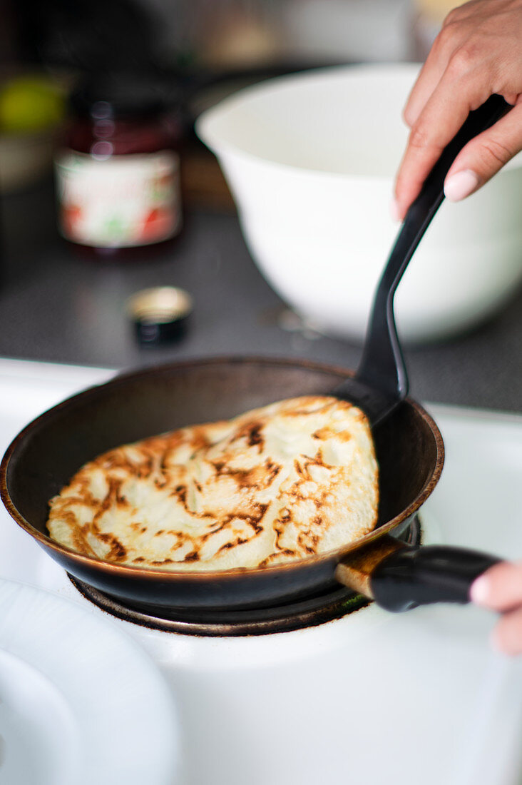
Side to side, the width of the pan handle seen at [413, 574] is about 26 mm.
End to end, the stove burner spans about 160 mm.
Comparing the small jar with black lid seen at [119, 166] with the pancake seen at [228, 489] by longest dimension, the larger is the pancake.
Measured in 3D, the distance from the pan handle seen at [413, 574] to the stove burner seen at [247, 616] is 92 mm.
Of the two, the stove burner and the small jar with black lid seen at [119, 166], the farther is the small jar with black lid.
